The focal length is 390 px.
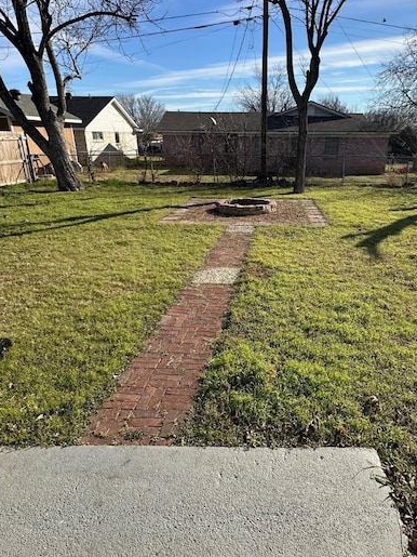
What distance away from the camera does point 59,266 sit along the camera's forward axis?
590cm

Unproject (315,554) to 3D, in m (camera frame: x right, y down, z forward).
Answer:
(0.48, 1.21, 1.68)

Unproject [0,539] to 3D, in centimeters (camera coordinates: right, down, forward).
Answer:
(-94, 120, 194)

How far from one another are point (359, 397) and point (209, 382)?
1.10 m

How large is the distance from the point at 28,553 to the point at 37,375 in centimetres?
150

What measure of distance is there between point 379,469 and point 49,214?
9.41m

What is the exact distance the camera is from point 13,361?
342 cm

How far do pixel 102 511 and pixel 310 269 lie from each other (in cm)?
406

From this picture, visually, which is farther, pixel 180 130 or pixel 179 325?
pixel 180 130

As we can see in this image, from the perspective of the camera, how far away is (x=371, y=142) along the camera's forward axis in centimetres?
2115

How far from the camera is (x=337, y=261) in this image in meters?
5.69

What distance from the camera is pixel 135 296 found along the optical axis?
463 centimetres

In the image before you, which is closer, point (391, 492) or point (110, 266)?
point (391, 492)

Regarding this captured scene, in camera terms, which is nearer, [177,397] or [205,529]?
[205,529]

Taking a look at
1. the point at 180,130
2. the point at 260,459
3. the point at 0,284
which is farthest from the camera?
the point at 180,130

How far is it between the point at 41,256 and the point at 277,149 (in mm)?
17426

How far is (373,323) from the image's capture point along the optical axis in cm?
368

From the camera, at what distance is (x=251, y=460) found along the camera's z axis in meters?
2.23

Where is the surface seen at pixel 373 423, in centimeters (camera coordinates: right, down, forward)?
(107, 94, 242)

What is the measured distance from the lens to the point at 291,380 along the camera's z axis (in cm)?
289

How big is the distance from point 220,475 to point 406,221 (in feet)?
26.1

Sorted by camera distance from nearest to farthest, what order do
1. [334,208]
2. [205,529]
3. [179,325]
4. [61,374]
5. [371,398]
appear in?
1. [205,529]
2. [371,398]
3. [61,374]
4. [179,325]
5. [334,208]

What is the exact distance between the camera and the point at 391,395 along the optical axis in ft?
8.74
